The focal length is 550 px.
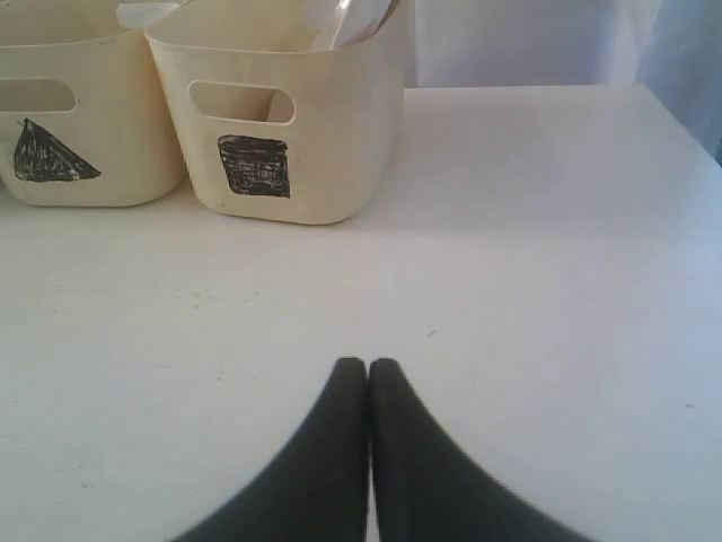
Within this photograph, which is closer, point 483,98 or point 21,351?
point 21,351

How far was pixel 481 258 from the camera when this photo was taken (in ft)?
1.360

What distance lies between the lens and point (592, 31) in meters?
0.705

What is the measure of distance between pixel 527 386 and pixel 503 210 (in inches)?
7.15

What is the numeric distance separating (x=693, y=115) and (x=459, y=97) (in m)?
0.324

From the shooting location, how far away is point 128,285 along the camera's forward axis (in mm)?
406

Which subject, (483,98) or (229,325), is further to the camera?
(483,98)

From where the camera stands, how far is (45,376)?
33.9 cm

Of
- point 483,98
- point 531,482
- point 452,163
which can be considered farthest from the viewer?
point 483,98

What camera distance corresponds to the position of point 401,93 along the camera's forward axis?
0.555m

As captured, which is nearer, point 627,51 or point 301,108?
point 301,108

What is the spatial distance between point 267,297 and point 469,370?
0.481 ft

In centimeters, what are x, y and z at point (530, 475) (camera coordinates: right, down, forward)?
(8.5, 11.3, 27.8)

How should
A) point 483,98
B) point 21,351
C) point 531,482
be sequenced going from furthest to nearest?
point 483,98
point 21,351
point 531,482

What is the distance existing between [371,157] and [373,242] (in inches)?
2.81

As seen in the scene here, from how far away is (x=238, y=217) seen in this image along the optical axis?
0.468m

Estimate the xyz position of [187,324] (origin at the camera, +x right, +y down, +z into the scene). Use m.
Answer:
(-0.114, 0.051, 0.370)

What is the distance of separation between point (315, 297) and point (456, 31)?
1.565 feet

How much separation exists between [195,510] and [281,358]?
99 mm

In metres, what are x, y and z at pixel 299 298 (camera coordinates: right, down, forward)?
(-0.041, 0.035, 0.386)

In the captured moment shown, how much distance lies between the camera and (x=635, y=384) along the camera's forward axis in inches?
12.60

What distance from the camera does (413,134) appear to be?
1.905 ft

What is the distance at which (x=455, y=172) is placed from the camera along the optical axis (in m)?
0.516
